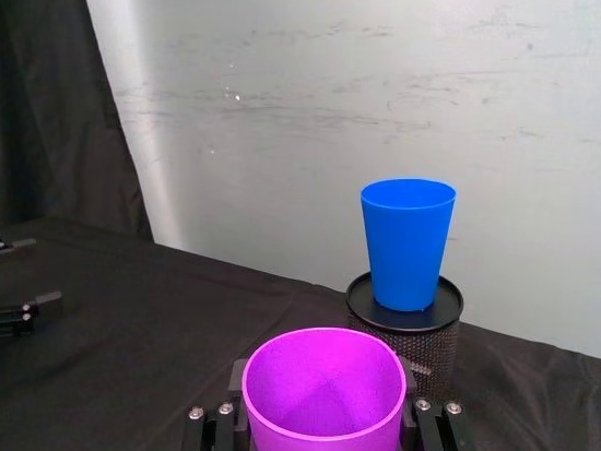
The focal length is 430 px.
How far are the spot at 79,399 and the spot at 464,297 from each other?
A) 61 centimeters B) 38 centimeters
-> A
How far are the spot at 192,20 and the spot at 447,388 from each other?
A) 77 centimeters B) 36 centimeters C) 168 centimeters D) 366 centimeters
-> A
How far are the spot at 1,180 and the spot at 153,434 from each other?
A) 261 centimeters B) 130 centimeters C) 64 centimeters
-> C
